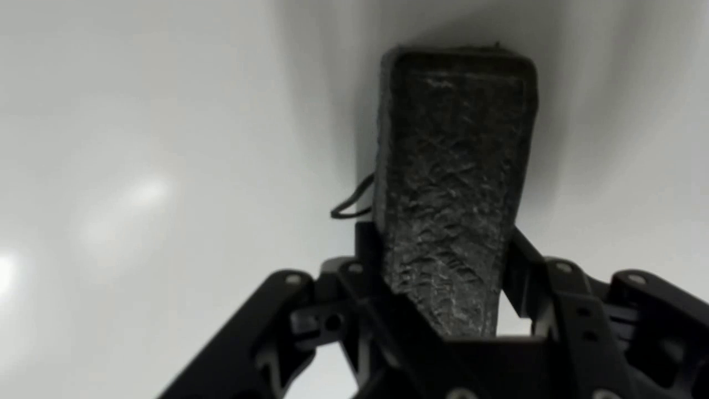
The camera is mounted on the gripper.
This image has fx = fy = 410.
I need the actual distance from the dark scribble at (x=350, y=208) to the duster at (x=455, y=160), not the on-screen one. No need to be exact. Around 6 cm.
I'd like the distance from the camera to the surface at (x=549, y=111). No need to be exact. Approximately 16 cm.
Distance of the surface at (x=232, y=269) from the lens? No need to be exact. I'd say 19 cm.
Is the duster at (x=455, y=160) at a shallower depth than the dark scribble at (x=350, y=208)? Yes or no? yes
need distance the surface at (x=549, y=111) to the surface at (x=498, y=209)
No need to be exact. That's roughly 5 cm.
Say whether the surface at (x=518, y=194) sits closer to the lens than the surface at (x=314, y=249) does. Yes or no? yes
which is nearer, the surface at (x=116, y=183) or the surface at (x=498, y=209) It looks like the surface at (x=498, y=209) is nearer.
